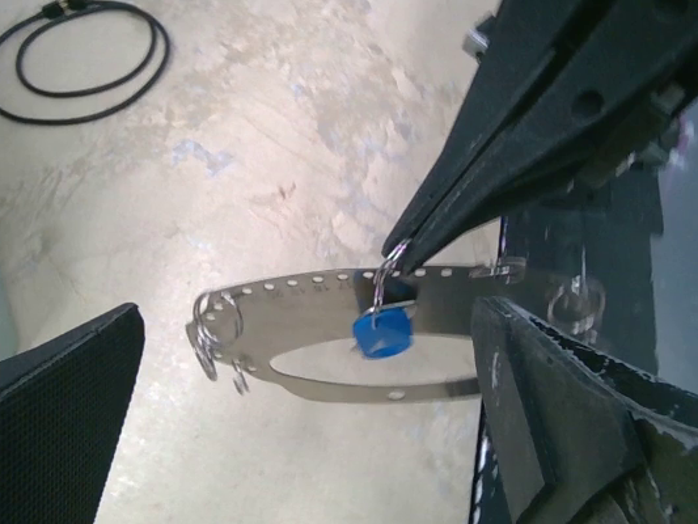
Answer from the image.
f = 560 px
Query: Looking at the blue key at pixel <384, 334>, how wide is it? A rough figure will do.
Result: ~2cm
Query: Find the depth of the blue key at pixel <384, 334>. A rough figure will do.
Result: ~20cm
